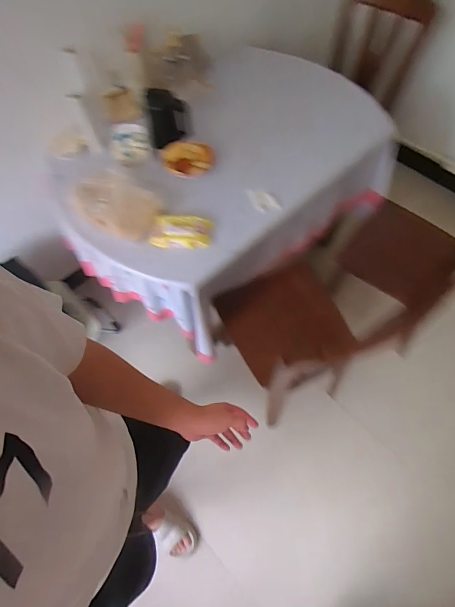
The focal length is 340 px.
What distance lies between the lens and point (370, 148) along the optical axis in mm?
1425

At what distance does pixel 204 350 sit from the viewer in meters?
1.245

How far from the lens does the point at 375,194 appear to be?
1.499 metres

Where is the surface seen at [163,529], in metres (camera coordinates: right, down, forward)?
(-0.236, 0.833, 1.245)

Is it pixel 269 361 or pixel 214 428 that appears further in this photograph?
pixel 269 361

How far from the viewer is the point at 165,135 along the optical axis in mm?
1213

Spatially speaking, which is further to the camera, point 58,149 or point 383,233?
point 383,233

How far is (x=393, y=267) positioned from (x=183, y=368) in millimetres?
1236

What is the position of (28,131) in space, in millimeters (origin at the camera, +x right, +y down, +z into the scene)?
(-657, -567, 1113)

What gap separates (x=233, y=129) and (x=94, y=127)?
0.539 meters

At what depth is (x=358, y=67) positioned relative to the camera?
204.1cm

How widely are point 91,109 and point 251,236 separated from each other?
2.066ft

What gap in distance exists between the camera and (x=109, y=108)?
3.867 feet

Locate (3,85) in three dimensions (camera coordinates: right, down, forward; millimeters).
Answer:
(-674, -654, 1013)

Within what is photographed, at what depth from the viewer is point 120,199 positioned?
1049 mm

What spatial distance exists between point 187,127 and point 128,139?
0.206 m

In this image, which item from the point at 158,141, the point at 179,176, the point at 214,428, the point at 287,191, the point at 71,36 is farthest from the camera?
the point at 287,191

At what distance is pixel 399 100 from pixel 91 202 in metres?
1.624

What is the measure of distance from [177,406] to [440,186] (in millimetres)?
1954

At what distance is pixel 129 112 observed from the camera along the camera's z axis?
1.193 meters

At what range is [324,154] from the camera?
1510mm

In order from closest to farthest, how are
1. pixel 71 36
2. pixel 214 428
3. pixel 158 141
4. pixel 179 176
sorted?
1. pixel 214 428
2. pixel 71 36
3. pixel 179 176
4. pixel 158 141

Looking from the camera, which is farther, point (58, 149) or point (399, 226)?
point (399, 226)
